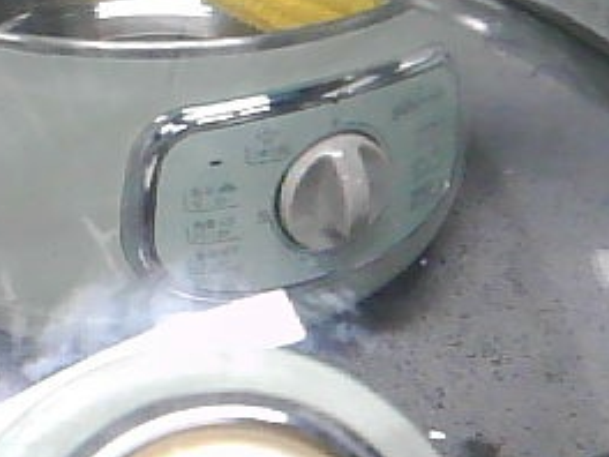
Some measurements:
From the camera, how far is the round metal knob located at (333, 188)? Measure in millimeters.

Its depth is about 361 millimeters.

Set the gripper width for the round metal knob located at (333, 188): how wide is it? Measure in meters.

I'd put it at 0.041 meters.

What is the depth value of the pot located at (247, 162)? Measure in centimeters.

The camera is 34.7 centimeters from the pot located at (247, 162).

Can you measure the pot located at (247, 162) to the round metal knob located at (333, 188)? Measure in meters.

Roughly 0.031 meters.

